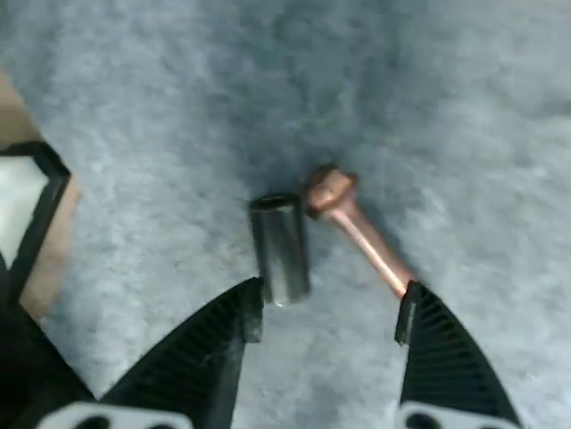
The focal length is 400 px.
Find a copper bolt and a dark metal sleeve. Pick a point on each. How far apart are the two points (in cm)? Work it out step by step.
Copper bolt: pixel (330, 194), depth ≈ 12.4 cm
Dark metal sleeve: pixel (277, 214), depth ≈ 12.7 cm
Gap in the image plane ≈ 1.8 cm
Depth gap = 12.7 − 12.4 = 0.3 cm
Total distance = √(gap in the image plane² + depth gap²) = √(1.8² + 0.3²) = 1.8 cm
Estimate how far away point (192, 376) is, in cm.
8.8
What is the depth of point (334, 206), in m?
0.126
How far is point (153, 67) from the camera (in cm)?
12.6
